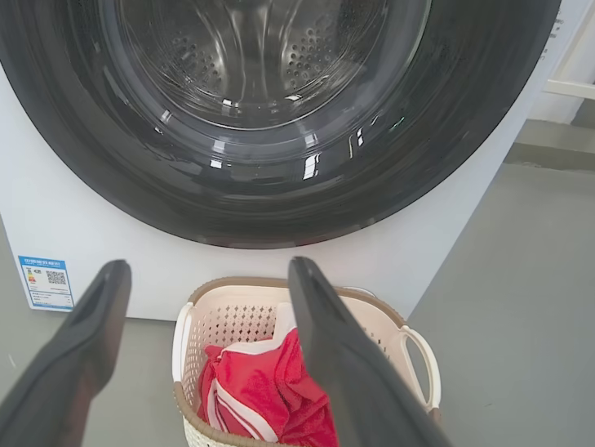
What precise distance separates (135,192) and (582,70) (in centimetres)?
158.0

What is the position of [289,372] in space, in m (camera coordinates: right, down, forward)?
(-0.010, 0.174, 0.470)

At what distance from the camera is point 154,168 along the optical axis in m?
0.443

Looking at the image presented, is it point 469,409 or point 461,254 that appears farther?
point 461,254

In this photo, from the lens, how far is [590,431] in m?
0.737

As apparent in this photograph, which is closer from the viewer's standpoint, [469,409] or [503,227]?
[469,409]

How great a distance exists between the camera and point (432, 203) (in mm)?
522

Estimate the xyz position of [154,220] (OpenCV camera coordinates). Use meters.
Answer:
(-0.169, -0.005, 0.454)

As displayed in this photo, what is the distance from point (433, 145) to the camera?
0.467 metres

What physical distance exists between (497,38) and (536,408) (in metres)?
0.622

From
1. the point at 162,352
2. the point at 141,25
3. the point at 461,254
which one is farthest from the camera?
the point at 461,254

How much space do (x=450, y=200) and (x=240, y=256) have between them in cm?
27.2

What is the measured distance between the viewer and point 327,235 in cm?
51.3

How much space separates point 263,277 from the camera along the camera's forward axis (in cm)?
57.7

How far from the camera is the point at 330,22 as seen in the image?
0.435 metres

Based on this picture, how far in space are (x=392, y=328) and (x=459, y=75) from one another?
0.344 m

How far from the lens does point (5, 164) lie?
42.1cm

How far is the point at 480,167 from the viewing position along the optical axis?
50.0 cm

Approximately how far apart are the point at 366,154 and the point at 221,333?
0.316 metres

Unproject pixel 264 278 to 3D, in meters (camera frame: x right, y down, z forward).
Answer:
(-0.047, 0.078, 0.570)

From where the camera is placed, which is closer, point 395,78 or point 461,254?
point 395,78

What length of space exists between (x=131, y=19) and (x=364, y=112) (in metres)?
0.269

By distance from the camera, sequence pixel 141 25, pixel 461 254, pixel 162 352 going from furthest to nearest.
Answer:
1. pixel 461 254
2. pixel 162 352
3. pixel 141 25
